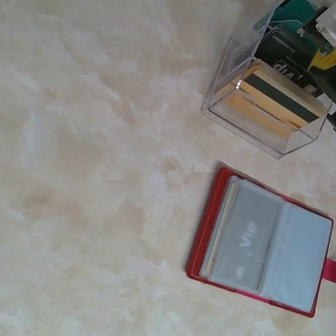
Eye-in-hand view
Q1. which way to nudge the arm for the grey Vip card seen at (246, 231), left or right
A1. Right

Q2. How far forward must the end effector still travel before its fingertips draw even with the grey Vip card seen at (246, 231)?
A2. 19.0 centimeters

